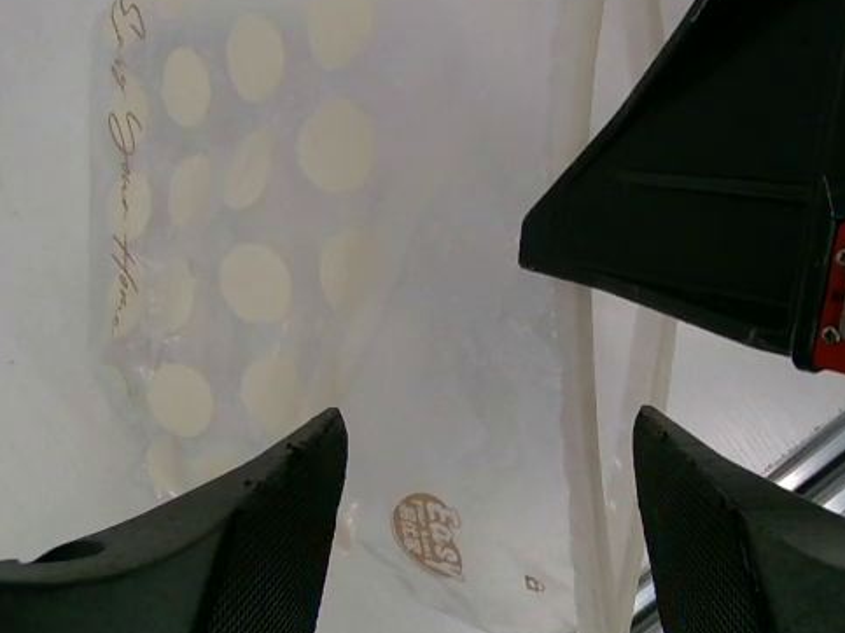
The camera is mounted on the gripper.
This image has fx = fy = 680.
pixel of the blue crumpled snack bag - blue crumpled snack bag not visible
